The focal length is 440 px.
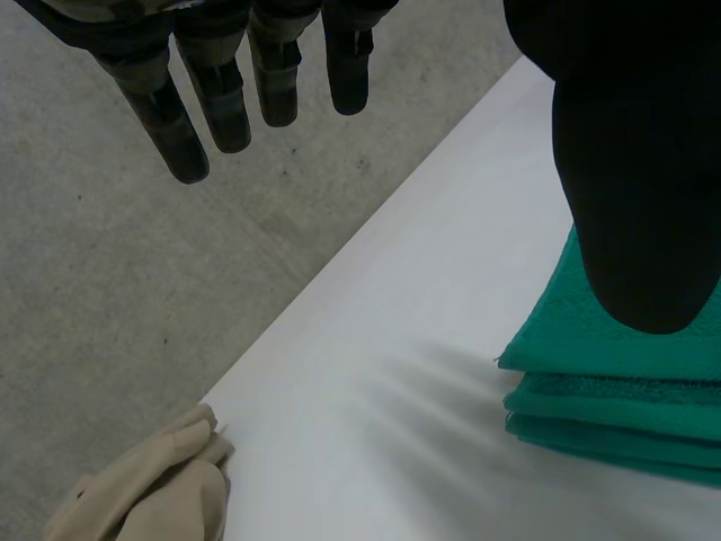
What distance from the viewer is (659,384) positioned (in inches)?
7.07

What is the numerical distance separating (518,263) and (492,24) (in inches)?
27.67

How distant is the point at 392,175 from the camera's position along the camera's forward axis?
78.0cm

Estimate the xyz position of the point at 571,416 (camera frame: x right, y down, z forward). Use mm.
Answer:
(97, 65, 202)

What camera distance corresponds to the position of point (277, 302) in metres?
0.712

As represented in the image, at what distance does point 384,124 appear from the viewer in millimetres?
768

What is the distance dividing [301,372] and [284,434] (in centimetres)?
8.6

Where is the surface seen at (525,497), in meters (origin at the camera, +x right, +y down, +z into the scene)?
(0.076, 0.103, 0.203)

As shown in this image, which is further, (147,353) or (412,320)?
(147,353)

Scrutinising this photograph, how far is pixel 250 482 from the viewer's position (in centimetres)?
37.9

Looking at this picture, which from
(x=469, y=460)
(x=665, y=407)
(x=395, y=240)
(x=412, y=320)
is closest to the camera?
(x=665, y=407)

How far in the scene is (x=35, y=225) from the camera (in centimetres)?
57.4

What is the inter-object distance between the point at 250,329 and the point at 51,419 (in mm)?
289

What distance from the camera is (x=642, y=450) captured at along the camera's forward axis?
0.178 m

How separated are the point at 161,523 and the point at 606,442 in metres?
0.301

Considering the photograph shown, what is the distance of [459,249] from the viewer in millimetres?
430

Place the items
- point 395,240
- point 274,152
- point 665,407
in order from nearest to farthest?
point 665,407
point 395,240
point 274,152

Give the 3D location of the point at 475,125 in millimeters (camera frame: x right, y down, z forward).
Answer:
(187, -243, 721)

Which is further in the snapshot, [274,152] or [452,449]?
[274,152]

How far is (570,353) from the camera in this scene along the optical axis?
0.209 m

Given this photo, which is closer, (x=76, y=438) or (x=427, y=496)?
(x=427, y=496)

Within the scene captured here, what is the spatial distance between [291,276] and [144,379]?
26.2 cm

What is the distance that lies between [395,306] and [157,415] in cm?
43.6
